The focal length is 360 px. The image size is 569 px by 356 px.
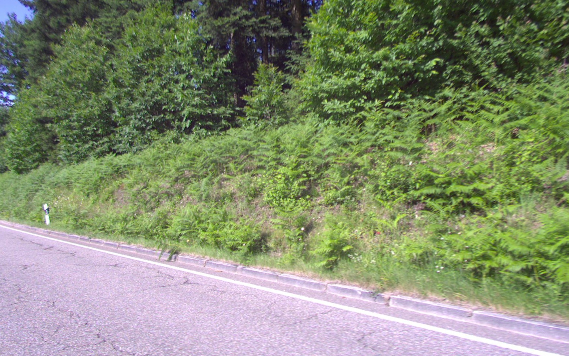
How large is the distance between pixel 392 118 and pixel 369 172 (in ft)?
5.68

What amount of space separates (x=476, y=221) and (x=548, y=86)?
103 inches

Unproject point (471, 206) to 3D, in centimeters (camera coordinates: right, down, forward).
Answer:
(292, 45, 576)

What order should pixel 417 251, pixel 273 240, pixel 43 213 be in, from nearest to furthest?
1. pixel 417 251
2. pixel 273 240
3. pixel 43 213

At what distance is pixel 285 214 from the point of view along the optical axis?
7.87m

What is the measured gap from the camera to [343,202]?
7.04 meters

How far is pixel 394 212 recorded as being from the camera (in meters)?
6.41

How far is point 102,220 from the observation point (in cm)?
1309

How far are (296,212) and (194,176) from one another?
5.53 m

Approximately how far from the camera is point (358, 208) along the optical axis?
6.86 meters

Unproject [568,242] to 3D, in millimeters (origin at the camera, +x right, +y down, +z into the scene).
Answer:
(3185, 700, 4163)

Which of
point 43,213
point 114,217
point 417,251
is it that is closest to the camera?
point 417,251

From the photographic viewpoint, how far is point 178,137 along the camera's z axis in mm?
16415

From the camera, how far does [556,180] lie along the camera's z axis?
504cm

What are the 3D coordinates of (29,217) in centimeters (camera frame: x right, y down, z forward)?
(-1376, 209, 1892)

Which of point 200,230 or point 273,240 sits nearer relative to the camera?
point 273,240

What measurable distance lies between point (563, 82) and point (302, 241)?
19.6 ft

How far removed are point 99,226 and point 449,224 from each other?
34.7ft

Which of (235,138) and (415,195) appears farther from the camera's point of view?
(235,138)

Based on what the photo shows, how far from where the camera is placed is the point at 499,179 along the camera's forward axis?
5.53m

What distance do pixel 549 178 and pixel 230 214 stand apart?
252 inches

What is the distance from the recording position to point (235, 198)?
9.36 metres
